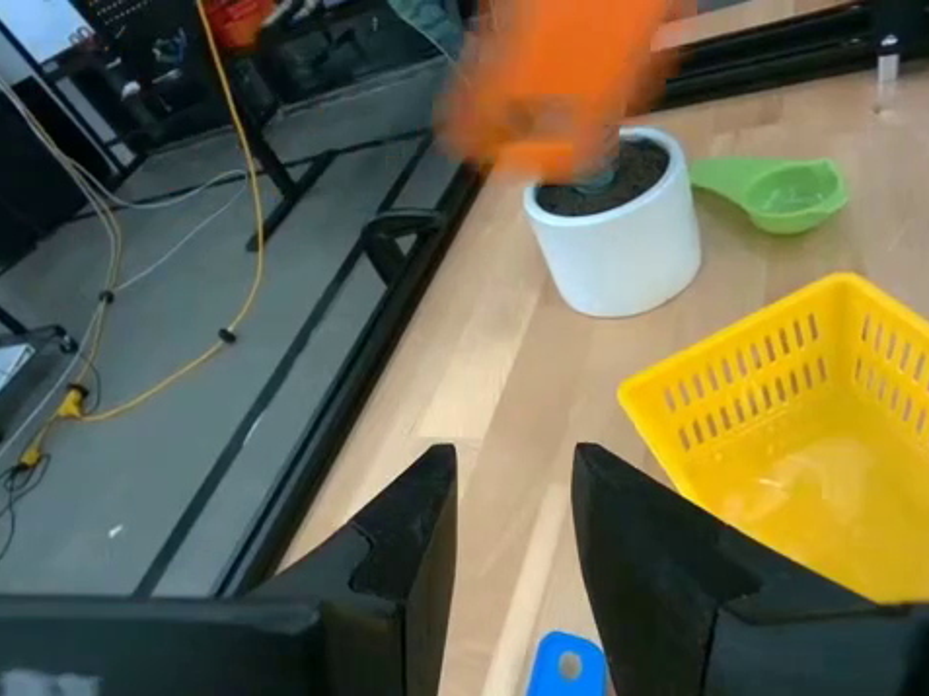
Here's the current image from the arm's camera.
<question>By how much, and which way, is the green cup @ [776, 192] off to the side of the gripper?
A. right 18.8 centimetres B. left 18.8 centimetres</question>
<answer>A. right 18.8 centimetres</answer>
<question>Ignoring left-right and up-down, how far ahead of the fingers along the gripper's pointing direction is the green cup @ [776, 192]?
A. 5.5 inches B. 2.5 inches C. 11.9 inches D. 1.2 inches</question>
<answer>C. 11.9 inches</answer>
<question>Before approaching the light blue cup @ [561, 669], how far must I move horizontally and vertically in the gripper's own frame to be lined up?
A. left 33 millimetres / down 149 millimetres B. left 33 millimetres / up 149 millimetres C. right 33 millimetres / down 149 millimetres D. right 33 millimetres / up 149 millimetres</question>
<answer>C. right 33 millimetres / down 149 millimetres</answer>
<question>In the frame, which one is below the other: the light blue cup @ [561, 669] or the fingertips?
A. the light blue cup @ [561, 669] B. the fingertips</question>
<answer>A. the light blue cup @ [561, 669]</answer>
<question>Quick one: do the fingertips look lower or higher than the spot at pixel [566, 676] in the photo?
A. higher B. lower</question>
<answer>A. higher</answer>
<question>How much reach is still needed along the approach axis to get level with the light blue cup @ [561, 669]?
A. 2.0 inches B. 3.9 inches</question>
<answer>B. 3.9 inches</answer>
